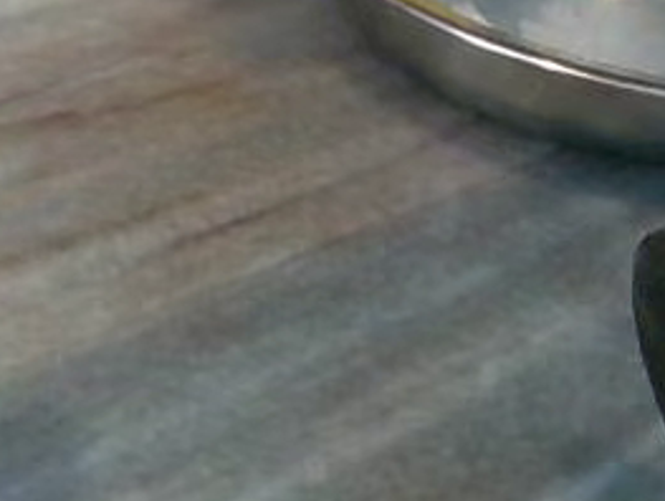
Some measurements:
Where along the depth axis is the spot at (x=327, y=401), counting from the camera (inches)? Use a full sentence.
The spot at (x=327, y=401) sits 6.1 in from the camera.
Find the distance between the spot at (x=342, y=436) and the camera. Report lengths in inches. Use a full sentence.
Relative to the camera, the spot at (x=342, y=436) sits at a depth of 6.0 in.
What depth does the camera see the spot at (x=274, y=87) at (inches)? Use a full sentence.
The spot at (x=274, y=87) is at a depth of 8.3 in.
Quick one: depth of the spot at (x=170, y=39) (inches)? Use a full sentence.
The spot at (x=170, y=39) lies at roughly 8.6 in from the camera.
